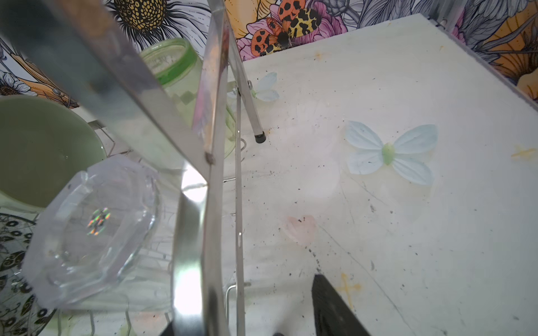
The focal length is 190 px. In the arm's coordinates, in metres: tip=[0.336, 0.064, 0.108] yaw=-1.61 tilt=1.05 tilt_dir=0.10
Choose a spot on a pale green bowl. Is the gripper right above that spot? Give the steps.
Pale green bowl: pixel (51, 145)
Where the gripper would land: (287, 294)
Offset right in the image ~ -0.268 m
Offset up in the image ~ 0.151 m
Image right, in the arm's axes = (cos(yaw), sin(yaw)) = (cos(-1.61), sin(-1.61)) = (-0.039, -0.999)
Image up, in the arm's axes = (-sin(yaw), cos(yaw)) = (0.999, -0.039)
Move = offset right * image right + offset up * image up = -0.268 * (-0.039, -0.999) + 0.151 * (0.999, -0.039) = (0.161, 0.262) m
Target = tip + move = (0.336, 0.064) + (0.161, 0.262) = (0.497, 0.326) m
Length of the move = sqrt(0.161**2 + 0.262**2) = 0.308 m
Lined up (within 0.02 m)? 0.308 >= 0.02, so no
